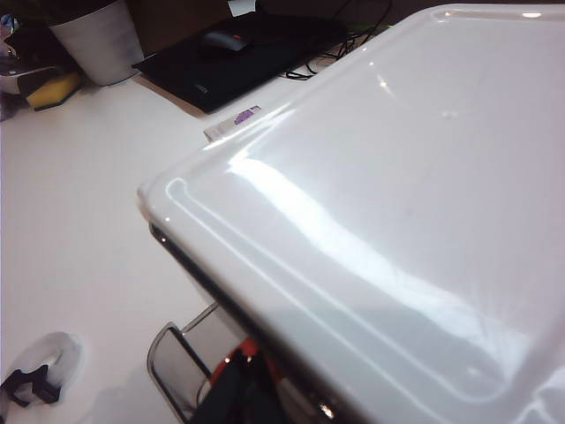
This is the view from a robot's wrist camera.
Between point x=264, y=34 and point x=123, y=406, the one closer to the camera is point x=123, y=406.
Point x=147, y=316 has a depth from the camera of 32 centimetres.
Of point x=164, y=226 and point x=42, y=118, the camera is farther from point x=42, y=118.
